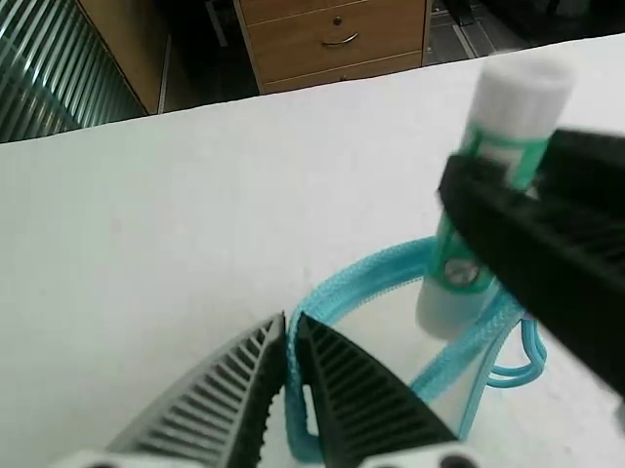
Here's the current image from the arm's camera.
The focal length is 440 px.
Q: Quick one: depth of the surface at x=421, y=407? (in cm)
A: 9.0
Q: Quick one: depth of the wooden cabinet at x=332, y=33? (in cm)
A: 121.4
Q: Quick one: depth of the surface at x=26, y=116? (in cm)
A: 79.0
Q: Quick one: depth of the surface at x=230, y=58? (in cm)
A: 166.8
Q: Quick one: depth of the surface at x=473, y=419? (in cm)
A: 28.0
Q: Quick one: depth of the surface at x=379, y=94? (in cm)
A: 44.1
